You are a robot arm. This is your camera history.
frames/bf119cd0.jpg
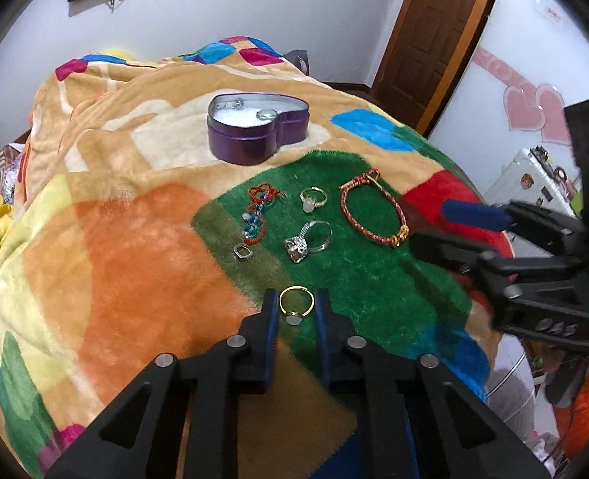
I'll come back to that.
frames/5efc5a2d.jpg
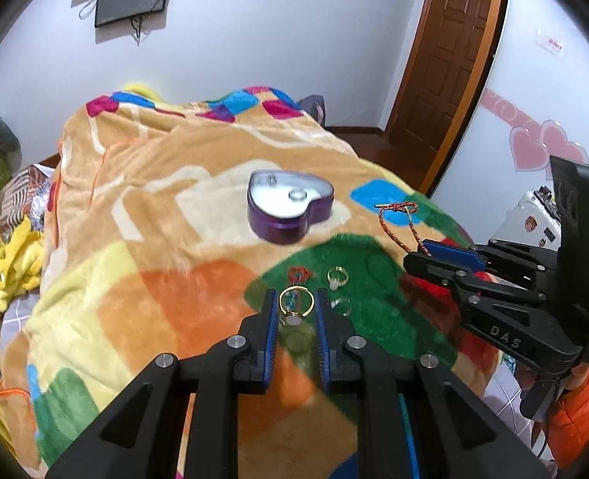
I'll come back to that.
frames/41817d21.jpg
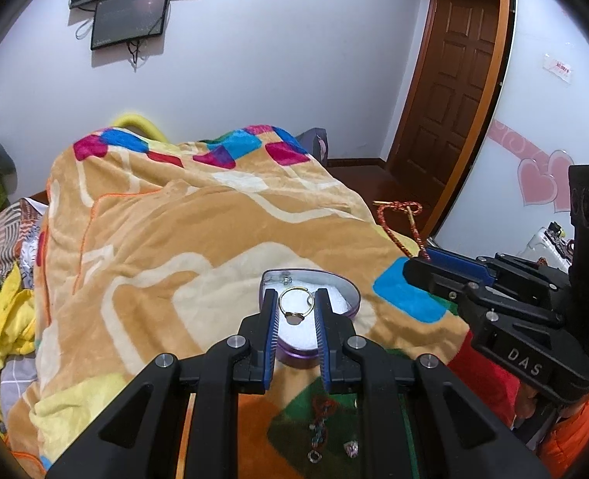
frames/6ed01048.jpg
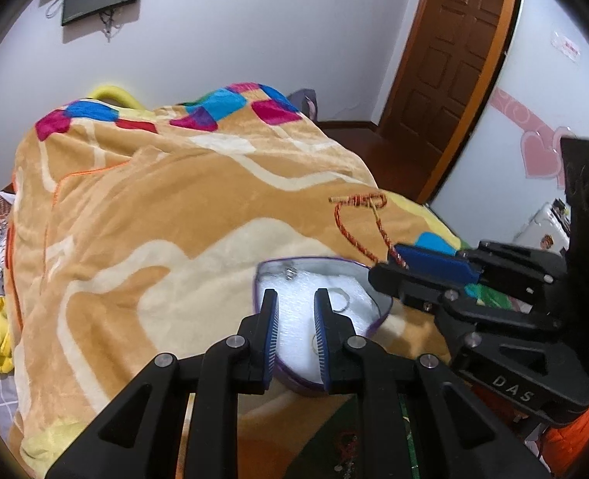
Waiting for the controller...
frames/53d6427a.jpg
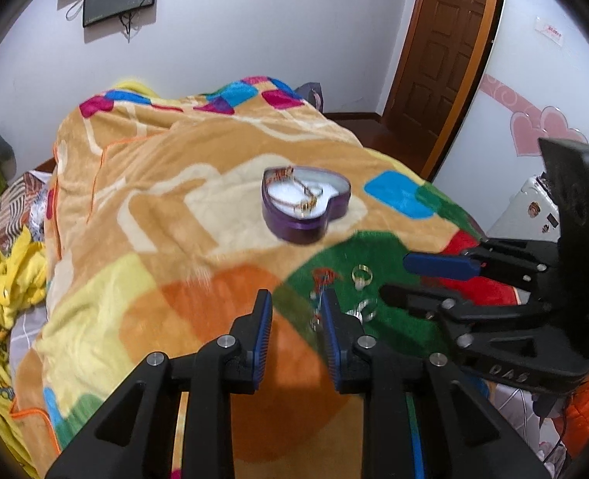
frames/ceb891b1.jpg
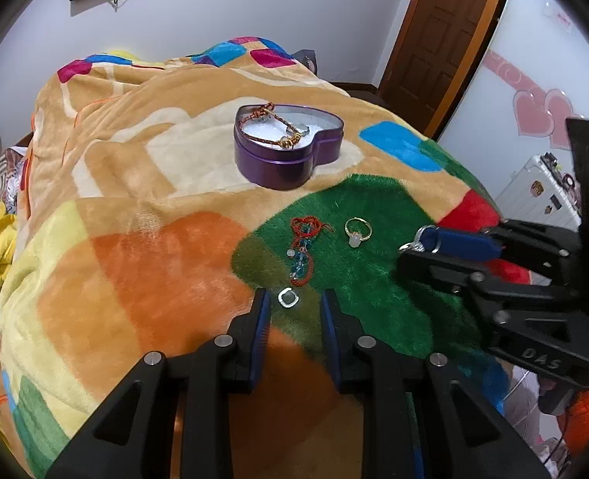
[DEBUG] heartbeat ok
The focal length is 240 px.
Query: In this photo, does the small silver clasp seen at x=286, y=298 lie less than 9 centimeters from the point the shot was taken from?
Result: no
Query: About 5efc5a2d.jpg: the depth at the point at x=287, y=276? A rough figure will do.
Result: about 21 centimeters
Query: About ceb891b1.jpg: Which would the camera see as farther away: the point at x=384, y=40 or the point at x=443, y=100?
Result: the point at x=384, y=40
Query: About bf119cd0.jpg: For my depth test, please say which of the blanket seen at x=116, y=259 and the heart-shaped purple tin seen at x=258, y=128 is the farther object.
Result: the heart-shaped purple tin
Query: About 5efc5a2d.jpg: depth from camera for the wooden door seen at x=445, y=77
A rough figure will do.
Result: about 124 centimeters
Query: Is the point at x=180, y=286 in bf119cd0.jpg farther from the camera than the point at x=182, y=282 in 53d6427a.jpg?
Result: no
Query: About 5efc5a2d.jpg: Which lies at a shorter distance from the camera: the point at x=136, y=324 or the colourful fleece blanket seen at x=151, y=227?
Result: the point at x=136, y=324
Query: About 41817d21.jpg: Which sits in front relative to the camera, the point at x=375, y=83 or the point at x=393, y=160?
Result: the point at x=375, y=83
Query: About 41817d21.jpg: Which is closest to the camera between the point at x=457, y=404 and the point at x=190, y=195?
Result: the point at x=457, y=404
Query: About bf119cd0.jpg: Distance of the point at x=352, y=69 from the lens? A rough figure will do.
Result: about 166 centimeters
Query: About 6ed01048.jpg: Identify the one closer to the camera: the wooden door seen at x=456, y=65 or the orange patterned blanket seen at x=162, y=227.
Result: the orange patterned blanket
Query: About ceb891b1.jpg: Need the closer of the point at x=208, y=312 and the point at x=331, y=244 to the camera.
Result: the point at x=208, y=312
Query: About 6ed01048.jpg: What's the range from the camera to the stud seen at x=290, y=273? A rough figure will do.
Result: about 18 centimeters
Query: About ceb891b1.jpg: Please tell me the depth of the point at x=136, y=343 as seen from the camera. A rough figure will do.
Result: about 7 centimeters
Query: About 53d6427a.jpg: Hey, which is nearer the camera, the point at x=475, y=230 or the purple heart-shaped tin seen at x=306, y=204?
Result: the purple heart-shaped tin seen at x=306, y=204
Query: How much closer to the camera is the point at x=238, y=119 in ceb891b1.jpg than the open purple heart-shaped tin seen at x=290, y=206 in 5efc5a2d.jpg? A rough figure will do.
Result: 6 centimeters
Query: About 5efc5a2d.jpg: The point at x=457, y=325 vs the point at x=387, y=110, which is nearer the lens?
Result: the point at x=457, y=325
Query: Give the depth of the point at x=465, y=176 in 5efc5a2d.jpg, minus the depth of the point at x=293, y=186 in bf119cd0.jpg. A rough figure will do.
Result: 78 centimeters
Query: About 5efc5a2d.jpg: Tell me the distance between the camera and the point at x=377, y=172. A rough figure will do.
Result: about 37 centimeters
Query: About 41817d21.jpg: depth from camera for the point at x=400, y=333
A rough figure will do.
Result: about 22 centimeters
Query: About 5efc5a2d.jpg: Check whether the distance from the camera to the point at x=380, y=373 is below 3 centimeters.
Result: no
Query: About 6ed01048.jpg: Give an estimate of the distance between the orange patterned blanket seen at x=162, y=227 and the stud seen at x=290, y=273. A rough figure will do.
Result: about 12 centimeters
